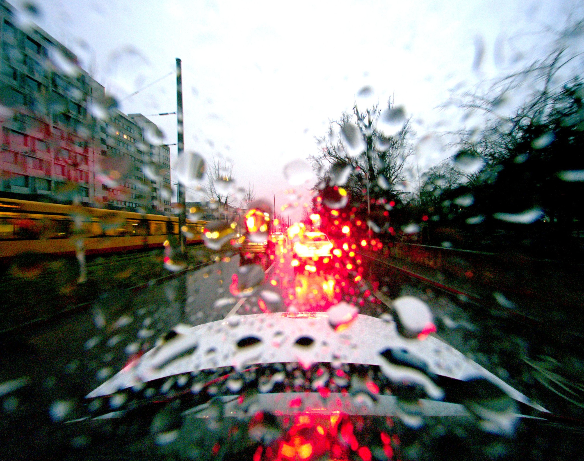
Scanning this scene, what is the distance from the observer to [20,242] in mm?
9388

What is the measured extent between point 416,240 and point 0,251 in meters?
19.5

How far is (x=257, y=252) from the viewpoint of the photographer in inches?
465

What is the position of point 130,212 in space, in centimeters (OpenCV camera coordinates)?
(-1200, -122, 1580)

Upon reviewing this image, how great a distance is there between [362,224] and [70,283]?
772 inches

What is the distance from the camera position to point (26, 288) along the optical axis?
6.11 meters

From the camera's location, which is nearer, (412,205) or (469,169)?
(469,169)

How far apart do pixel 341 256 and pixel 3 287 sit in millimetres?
10559

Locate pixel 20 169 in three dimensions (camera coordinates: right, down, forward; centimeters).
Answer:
(-3733, -804, 2962)

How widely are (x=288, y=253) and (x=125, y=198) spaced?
71.9 m

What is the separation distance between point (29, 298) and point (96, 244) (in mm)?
9790

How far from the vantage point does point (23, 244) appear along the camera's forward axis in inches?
374

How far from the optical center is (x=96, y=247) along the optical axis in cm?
1292

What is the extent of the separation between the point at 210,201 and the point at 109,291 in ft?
36.0

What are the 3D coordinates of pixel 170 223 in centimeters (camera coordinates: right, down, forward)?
(-1177, -53, 2047)

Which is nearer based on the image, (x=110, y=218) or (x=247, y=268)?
(x=247, y=268)

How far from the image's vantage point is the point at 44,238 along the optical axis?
1024cm

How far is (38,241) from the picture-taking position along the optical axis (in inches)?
394

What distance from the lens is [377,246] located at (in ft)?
43.4

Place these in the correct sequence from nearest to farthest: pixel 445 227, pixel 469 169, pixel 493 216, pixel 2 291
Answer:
pixel 2 291 < pixel 469 169 < pixel 493 216 < pixel 445 227

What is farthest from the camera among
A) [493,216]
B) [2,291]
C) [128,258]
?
[128,258]

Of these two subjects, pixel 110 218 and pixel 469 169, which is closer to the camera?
pixel 469 169

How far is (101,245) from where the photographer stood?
13.2 metres
